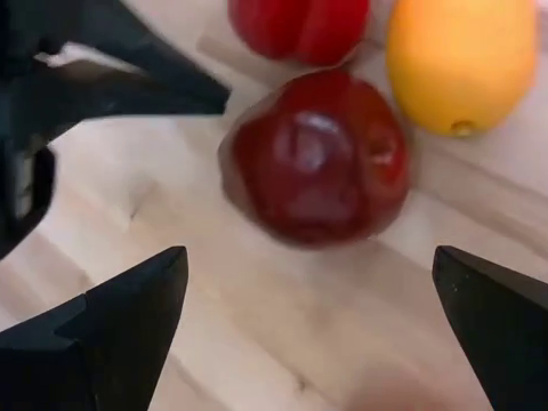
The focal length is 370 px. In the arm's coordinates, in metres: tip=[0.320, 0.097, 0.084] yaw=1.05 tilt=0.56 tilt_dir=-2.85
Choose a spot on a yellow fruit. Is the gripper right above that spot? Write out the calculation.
Yellow fruit: at (462, 41)
Where the gripper would land: (379, 241)
Error right in the picture ≈ 0.039 m
Error up in the picture ≈ 0.077 m
Picture right, in the arm's axes = (cos(yaw), sin(yaw)) = (cos(1.05), sin(1.05)) = (0.498, 0.867)
Picture up, in the arm's axes = (-sin(yaw), cos(yaw)) = (-0.867, 0.498)
Move = error right * picture right + error up * picture up = 0.039 * (0.498, 0.867) + 0.077 * (-0.867, 0.498) = (-0.047, 0.072) m
New position = tip + move = (0.320, 0.097) + (-0.047, 0.072) = (0.273, 0.169) m
Length of the move = sqrt((-0.047)^2 + 0.072^2) = 0.086 m
Lined up (within 0.02 m)? 0.086 >= 0.02, so no
